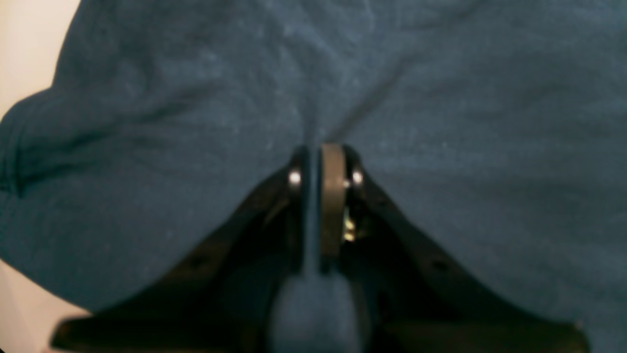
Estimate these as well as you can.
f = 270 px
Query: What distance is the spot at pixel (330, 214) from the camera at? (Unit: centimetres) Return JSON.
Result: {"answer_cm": 9.4}
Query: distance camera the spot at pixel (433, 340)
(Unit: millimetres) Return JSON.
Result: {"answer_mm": 41}
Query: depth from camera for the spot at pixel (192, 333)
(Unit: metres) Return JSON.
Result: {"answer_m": 0.040}
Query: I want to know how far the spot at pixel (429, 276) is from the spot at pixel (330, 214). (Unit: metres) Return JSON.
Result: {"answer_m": 0.041}
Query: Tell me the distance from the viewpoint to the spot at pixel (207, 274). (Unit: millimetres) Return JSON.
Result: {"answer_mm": 59}
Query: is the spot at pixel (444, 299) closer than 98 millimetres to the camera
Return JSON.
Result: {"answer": true}
